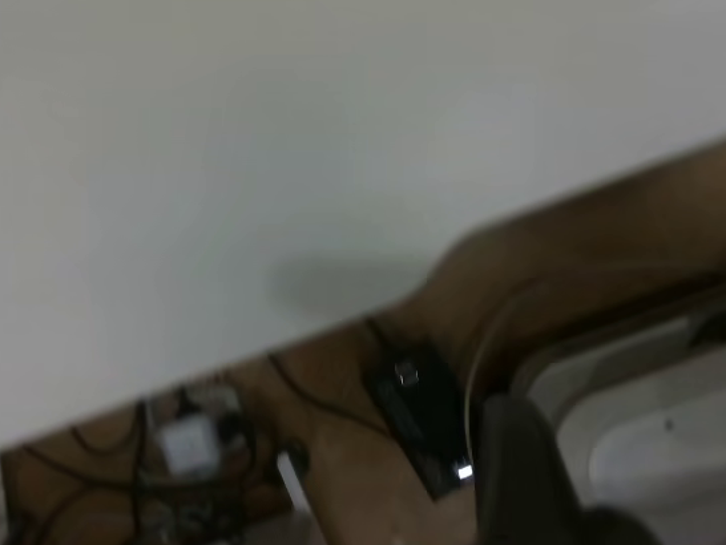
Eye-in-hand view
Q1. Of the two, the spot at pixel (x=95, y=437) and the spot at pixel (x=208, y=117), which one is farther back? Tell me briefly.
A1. Probably the spot at pixel (x=95, y=437).

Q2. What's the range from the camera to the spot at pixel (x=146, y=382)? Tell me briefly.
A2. 46.1 cm from the camera.

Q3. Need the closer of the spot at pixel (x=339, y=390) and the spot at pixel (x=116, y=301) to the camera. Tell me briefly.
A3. The spot at pixel (x=116, y=301) is nearer the lens.

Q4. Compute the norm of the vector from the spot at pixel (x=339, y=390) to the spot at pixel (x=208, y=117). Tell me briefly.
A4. Estimated: 94.2 cm.

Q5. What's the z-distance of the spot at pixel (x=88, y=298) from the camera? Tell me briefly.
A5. Roughly 45.9 cm from the viewpoint.

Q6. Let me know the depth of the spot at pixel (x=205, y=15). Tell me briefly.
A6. Around 45.0 cm.

